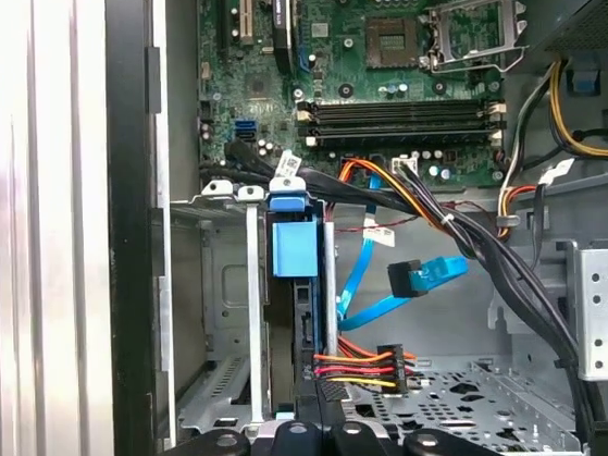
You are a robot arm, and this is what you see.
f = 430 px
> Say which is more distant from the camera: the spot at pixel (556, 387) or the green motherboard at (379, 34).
green motherboard at (379, 34)
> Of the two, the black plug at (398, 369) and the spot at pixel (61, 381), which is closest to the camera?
black plug at (398, 369)
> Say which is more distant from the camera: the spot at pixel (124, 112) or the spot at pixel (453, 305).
spot at pixel (453, 305)
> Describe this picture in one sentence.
It looks into an open desktop computer case, with a circuit board at the top, bundles of cables, metal brackets, and part of a black gripper at the bottom edge.
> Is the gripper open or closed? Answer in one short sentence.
The gripper looks closed.
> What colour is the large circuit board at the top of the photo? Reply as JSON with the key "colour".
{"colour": "green"}
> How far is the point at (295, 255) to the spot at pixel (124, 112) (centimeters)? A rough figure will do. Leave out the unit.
10
